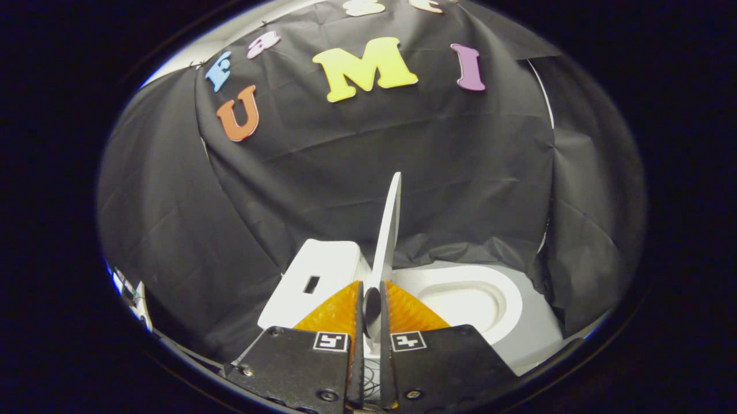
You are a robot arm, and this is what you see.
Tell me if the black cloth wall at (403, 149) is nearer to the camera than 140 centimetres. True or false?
true
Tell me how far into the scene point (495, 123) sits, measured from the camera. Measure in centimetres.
about 64.8 centimetres
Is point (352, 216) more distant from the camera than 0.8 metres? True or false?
true
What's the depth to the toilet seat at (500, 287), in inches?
about 16.3 inches
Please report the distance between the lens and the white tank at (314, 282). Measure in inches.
about 16.8 inches
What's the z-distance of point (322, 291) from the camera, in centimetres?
about 39.2 centimetres
